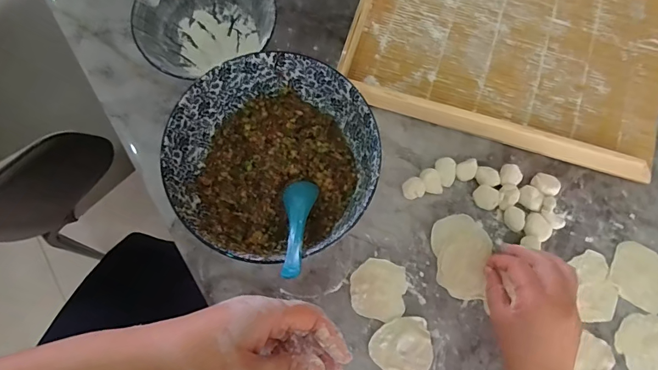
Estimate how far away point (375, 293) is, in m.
0.460
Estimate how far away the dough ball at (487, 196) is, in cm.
47.9
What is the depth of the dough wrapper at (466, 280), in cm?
46.3
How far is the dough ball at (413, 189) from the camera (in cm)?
48.1
